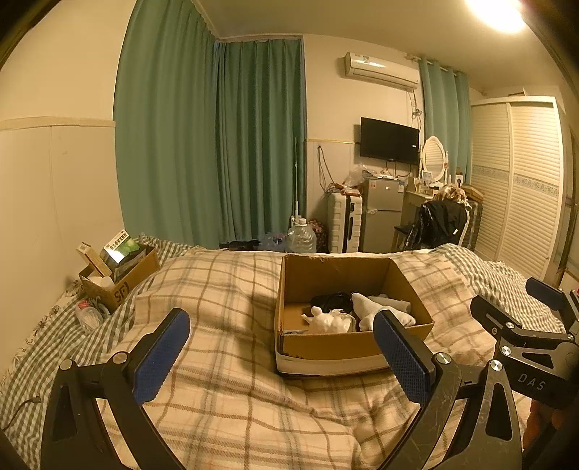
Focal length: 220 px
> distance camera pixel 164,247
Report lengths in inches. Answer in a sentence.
Pixel 164,247 has a depth from the camera of 26.5 in.
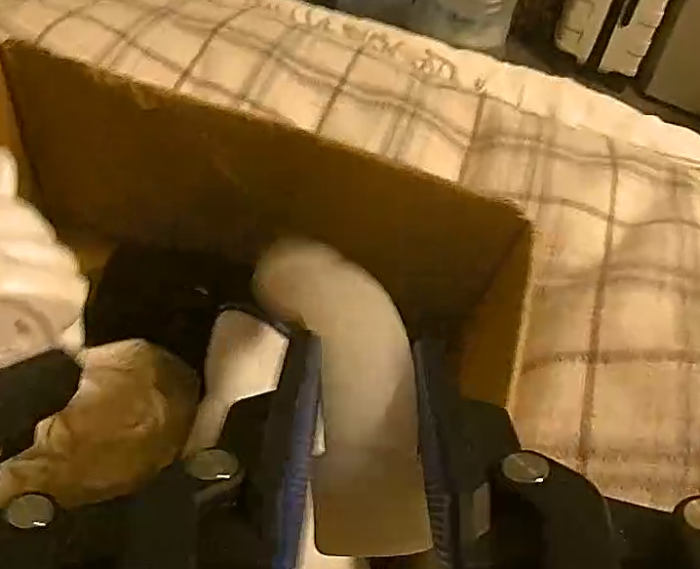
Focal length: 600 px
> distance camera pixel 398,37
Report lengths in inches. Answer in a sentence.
Pixel 398,37 has a depth from the camera of 21.1 in.
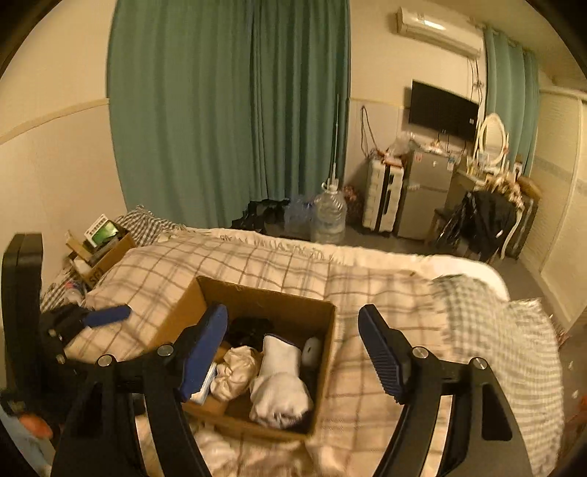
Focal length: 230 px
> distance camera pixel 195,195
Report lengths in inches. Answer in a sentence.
Pixel 195,195 has a depth from the camera of 53.9 in.
